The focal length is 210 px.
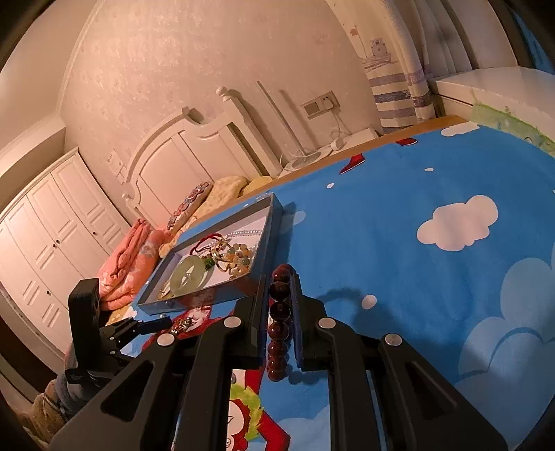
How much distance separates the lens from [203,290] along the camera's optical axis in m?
0.239

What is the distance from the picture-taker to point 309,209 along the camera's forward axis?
0.307 m

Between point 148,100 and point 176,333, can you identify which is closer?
point 176,333

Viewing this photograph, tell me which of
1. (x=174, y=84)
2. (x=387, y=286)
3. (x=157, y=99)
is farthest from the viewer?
(x=157, y=99)

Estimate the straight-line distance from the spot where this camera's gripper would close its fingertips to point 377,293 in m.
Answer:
0.079

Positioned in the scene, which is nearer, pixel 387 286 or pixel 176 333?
pixel 387 286

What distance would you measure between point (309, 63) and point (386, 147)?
0.795 meters

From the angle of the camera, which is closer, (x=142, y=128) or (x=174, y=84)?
(x=174, y=84)

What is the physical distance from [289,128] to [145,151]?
3.603ft

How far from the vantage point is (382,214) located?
21.1 centimetres

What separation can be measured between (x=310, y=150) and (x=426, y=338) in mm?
1099

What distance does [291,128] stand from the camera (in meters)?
1.029

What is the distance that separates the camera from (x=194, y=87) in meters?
0.976

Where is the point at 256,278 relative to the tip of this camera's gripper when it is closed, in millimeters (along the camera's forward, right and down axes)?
(88, -24, 15)

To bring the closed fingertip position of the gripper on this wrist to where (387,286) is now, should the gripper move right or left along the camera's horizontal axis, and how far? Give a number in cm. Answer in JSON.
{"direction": "right", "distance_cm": 8.4}

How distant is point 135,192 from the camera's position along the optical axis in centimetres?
162.4

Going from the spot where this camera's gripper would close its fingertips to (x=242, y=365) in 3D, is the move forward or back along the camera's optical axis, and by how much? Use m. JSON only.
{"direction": "back", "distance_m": 0.063}

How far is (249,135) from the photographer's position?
1.045 m

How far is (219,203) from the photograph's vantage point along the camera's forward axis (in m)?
1.059

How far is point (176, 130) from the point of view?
3.708 ft

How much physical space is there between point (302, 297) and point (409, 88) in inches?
22.11

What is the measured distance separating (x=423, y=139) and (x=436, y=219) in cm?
19.5

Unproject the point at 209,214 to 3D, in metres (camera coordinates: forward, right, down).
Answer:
(0.627, -0.212, -0.045)

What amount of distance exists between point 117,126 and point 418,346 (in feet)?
6.732

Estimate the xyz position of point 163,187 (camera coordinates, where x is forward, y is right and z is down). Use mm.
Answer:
(1489, -910, -327)

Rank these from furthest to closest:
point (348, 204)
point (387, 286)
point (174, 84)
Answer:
point (174, 84), point (348, 204), point (387, 286)

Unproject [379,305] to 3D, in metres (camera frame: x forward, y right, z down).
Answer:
(0.140, 0.075, 0.057)
